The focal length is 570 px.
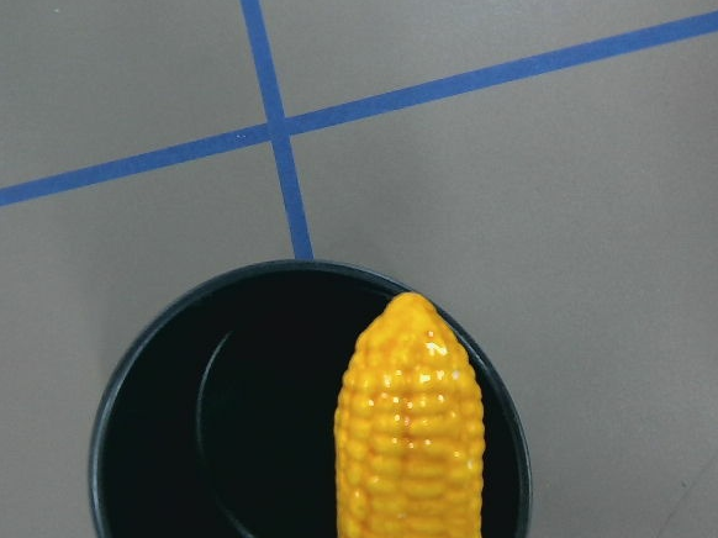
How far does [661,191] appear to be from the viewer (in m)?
0.288

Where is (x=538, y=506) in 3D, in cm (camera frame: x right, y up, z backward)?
(9.3, -12.4, -29.7)

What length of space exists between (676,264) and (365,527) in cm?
22.8

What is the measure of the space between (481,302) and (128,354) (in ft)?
0.567

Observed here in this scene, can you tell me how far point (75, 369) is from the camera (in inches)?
12.77

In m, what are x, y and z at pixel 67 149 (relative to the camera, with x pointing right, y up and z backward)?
(-0.167, 0.068, -0.324)

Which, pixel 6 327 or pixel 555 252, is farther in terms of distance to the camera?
pixel 6 327

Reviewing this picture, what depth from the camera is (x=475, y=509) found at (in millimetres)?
135

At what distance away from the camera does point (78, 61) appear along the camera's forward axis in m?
0.323

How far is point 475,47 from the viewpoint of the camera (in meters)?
0.298

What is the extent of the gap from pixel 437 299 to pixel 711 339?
0.451 feet

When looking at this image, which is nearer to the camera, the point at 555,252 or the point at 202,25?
the point at 555,252

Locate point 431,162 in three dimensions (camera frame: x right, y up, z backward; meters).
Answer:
(0.038, 0.056, -0.301)

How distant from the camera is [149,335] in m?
0.223

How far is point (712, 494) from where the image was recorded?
0.287 m

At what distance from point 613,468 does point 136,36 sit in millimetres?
347

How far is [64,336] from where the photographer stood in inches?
12.79

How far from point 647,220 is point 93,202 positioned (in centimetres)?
29.9

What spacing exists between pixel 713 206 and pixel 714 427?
0.111 metres

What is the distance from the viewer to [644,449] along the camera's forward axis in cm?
29.0
